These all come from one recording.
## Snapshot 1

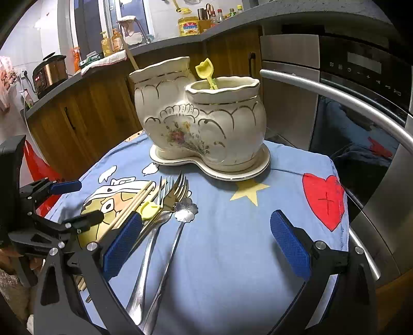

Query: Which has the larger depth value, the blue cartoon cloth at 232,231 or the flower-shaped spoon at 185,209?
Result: flower-shaped spoon
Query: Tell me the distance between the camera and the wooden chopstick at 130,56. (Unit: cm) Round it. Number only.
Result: 16
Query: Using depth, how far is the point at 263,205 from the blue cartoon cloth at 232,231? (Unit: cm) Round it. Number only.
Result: 5
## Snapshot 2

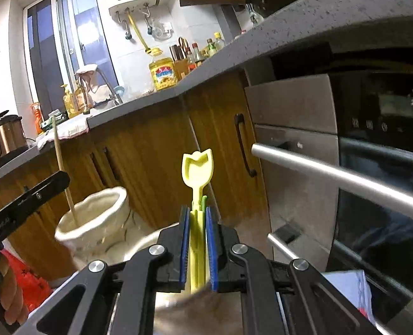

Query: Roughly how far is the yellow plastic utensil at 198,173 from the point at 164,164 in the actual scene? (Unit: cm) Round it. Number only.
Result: 69
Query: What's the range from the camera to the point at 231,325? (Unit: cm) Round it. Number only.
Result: 10
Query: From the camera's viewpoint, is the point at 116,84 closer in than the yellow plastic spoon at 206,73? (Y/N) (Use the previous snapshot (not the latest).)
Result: N
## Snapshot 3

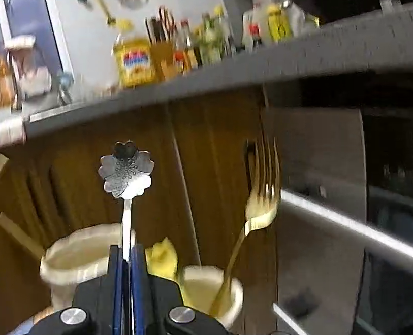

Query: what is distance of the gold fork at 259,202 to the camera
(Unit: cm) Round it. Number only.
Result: 22
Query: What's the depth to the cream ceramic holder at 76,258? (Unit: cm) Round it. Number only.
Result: 25
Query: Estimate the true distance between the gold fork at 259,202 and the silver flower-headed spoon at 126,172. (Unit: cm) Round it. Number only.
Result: 11
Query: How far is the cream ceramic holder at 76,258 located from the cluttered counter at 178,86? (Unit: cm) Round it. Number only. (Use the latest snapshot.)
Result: 50
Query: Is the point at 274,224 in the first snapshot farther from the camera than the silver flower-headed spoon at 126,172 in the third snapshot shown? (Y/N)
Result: N
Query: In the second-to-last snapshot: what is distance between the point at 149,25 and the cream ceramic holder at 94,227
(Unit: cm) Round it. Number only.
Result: 142
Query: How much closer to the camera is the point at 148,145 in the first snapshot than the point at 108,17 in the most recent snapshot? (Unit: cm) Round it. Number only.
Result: 96
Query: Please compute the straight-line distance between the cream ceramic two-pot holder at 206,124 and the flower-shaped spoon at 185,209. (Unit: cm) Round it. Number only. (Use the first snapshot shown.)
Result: 10
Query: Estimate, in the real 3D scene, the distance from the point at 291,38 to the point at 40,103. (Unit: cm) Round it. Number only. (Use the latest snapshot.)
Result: 121
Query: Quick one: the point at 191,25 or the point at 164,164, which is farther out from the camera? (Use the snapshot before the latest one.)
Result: point at 191,25
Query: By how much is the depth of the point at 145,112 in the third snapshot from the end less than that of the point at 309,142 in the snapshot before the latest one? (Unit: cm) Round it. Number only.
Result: 8
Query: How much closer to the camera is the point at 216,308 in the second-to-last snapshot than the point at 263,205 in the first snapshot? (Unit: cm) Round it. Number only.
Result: 7
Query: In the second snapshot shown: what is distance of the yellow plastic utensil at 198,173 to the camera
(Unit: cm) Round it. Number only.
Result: 14
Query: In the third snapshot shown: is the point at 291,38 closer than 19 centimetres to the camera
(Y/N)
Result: N
